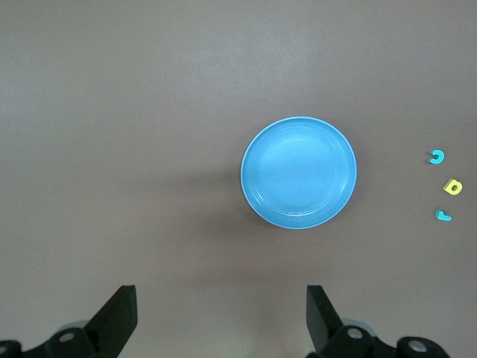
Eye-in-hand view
<question>Compute the distance between the fingertips and the blue plate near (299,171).</question>
<answer>37.6 cm</answer>
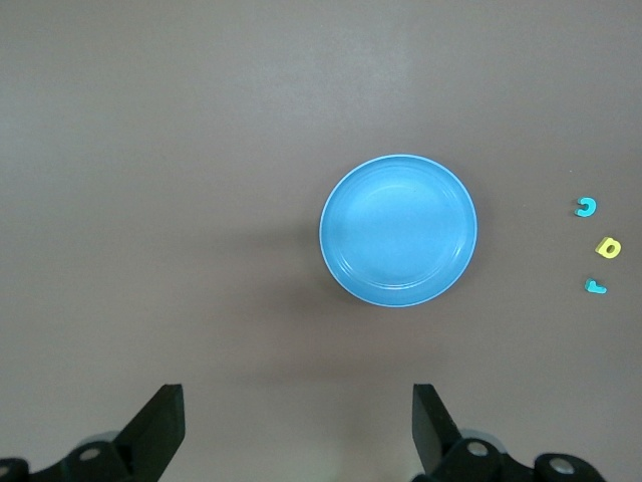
<question>Compute the distance between the fingertips and the blue plate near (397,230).</question>
<answer>36.9 cm</answer>
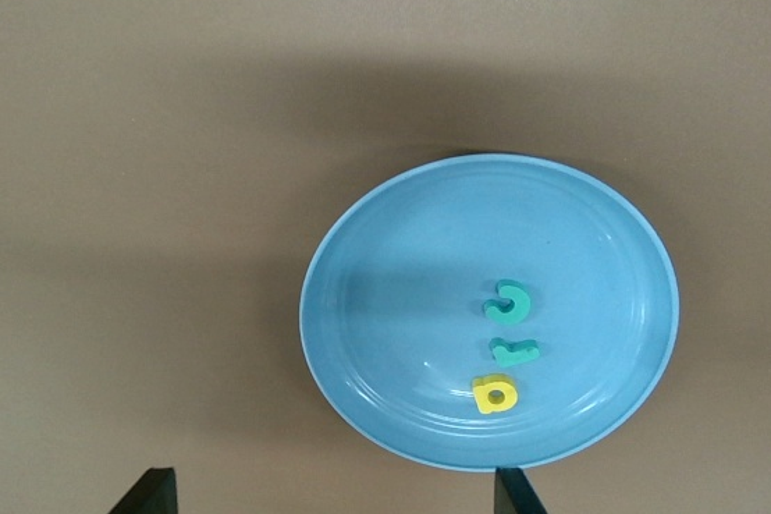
<question>Compute the distance between the fingertips and the blue plate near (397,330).</question>
<answer>15.5 cm</answer>
